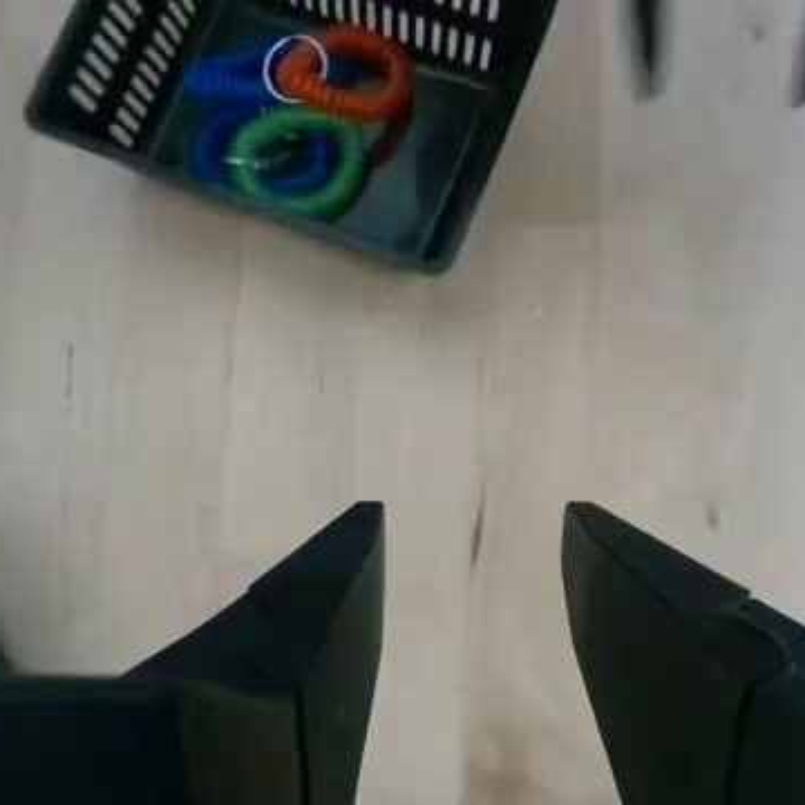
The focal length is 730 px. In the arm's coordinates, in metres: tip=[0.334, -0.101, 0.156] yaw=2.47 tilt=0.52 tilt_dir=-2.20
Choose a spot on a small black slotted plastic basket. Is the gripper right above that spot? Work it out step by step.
Small black slotted plastic basket: at (112, 108)
Where the gripper would land: (445, 537)
Gap right in the picture ≈ -0.124 m
Gap up in the picture ≈ 0.159 m
Picture right, in the arm's axes = (cos(yaw), sin(yaw)) = (cos(2.47), sin(2.47)) = (-0.783, 0.622)
Picture up, in the arm's axes = (-sin(yaw), cos(yaw)) = (-0.622, -0.783)
Move = gap right * picture right + gap up * picture up = -0.124 * (-0.783, 0.622) + 0.159 * (-0.622, -0.783) = (-0.002, -0.202) m
Target = tip + move = (0.334, -0.101) + (-0.002, -0.202) = (0.332, -0.303) m
Distance to move = sqrt((-0.002)^2 + (-0.202)^2) = 0.202 m
Lined up (within 0.02 m)? 0.202 >= 0.02, so no
